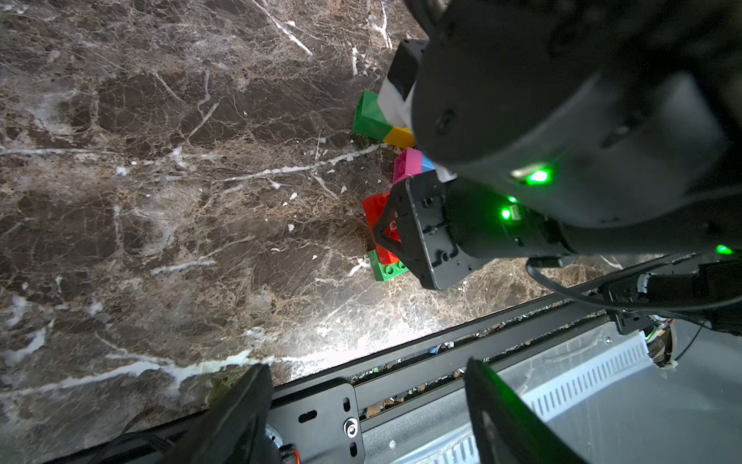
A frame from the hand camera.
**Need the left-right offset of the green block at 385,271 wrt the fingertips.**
right 2.2cm

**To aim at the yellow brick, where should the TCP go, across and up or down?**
right 4.3cm / up 3.6cm

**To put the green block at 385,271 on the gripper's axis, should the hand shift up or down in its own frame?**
down

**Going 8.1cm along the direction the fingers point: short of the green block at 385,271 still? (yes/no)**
yes

